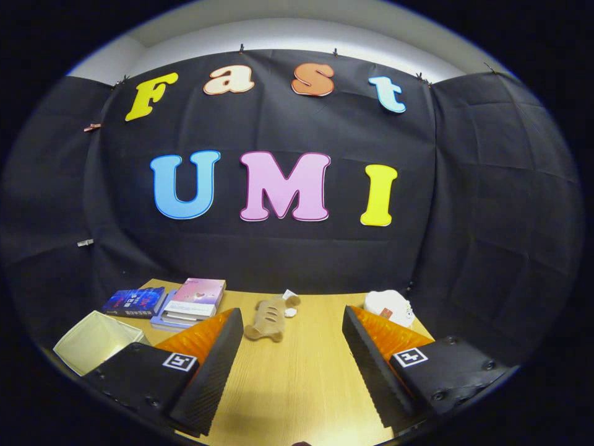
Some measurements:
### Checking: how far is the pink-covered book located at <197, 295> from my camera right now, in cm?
roughly 57.6 cm

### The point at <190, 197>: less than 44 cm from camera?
no

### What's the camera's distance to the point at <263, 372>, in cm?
roughly 36.3 cm

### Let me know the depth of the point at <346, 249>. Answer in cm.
roughly 86.4 cm

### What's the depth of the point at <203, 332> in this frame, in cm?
roughly 9.7 cm

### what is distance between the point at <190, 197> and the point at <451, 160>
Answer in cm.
roughly 123.2 cm

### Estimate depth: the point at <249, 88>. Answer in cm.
roughly 70.2 cm

